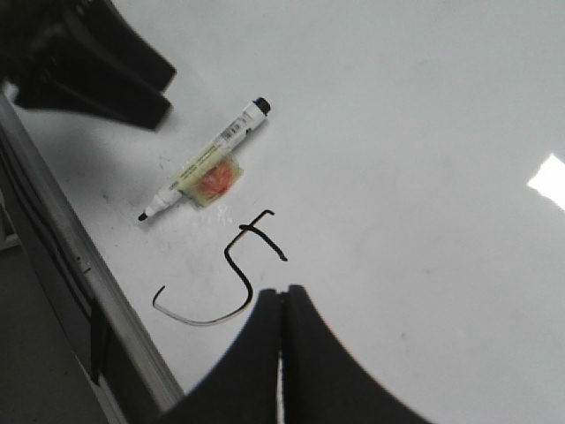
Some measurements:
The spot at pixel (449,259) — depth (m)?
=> It's about 0.269 m away.
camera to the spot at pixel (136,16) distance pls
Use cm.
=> The spot at pixel (136,16) sits about 42.5 cm away.
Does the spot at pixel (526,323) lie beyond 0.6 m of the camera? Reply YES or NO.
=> NO
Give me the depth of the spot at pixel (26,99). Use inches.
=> Looks like 9.0 in.
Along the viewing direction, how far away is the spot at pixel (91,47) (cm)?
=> 20.9 cm or so.
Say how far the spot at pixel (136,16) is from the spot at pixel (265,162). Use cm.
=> approx 21.9 cm
